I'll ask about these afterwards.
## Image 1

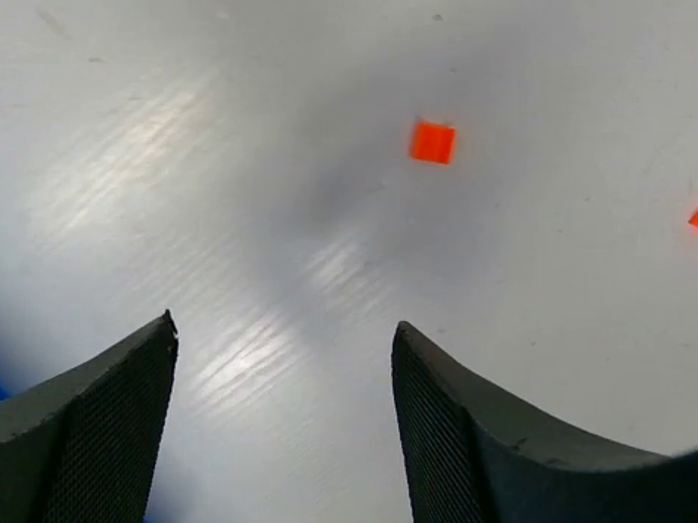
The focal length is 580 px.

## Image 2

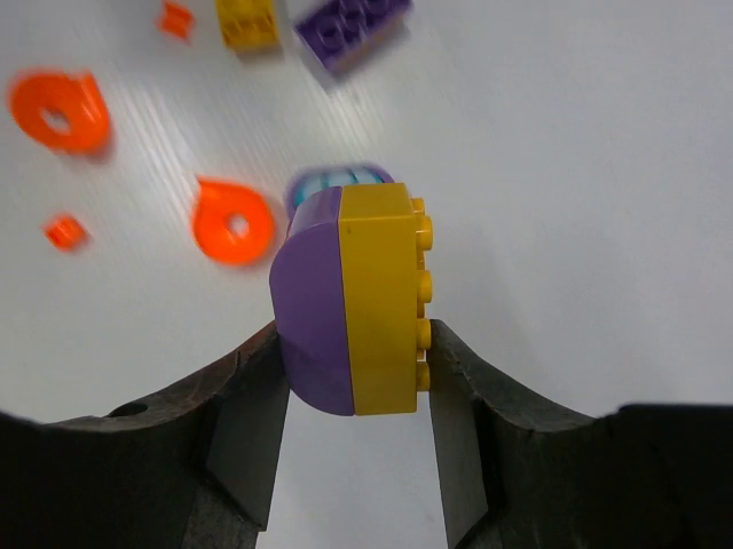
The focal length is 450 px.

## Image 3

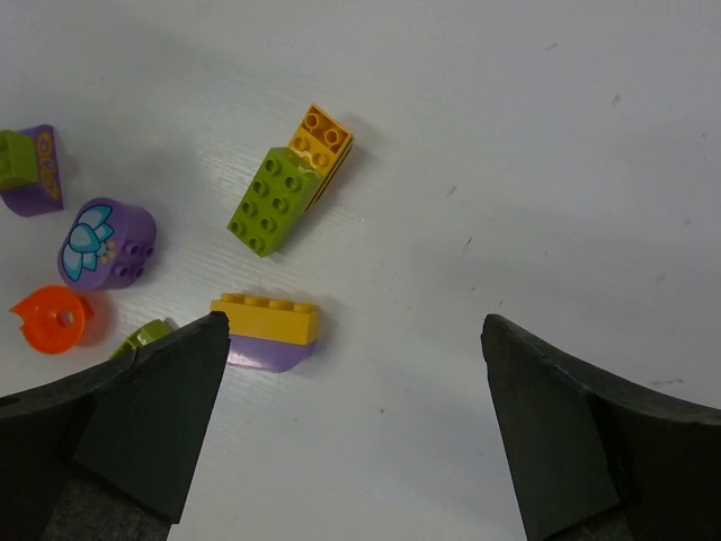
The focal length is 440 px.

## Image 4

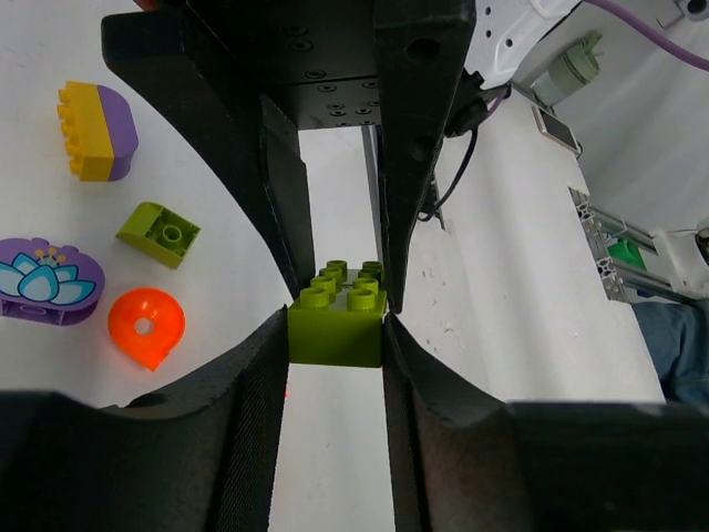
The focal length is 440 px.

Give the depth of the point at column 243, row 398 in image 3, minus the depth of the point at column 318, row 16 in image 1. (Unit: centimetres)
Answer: 5.9 centimetres
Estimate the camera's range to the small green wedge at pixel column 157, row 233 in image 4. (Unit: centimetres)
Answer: approximately 31.3 centimetres
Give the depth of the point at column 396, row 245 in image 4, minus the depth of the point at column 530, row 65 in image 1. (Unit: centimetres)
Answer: -11.0 centimetres
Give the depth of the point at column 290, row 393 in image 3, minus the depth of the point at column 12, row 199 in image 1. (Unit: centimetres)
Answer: 5.4 centimetres
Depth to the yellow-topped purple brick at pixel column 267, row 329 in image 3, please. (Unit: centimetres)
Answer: approximately 26.9 centimetres
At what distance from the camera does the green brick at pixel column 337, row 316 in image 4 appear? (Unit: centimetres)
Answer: approximately 13.9 centimetres
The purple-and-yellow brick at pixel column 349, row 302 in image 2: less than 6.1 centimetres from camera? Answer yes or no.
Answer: no
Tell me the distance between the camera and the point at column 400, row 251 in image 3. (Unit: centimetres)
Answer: approximately 29.3 centimetres
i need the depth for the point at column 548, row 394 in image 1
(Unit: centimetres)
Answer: approximately 30.0 centimetres
